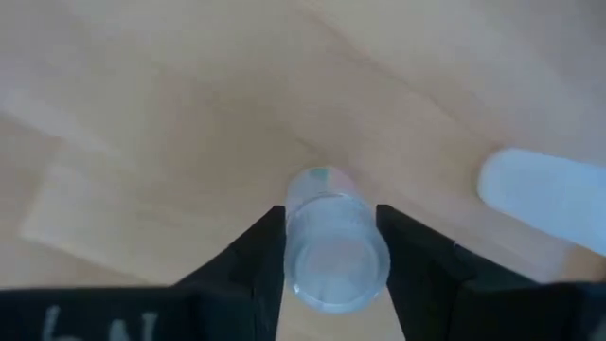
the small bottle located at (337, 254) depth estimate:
3.4 inches
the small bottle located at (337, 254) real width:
1.1 inches
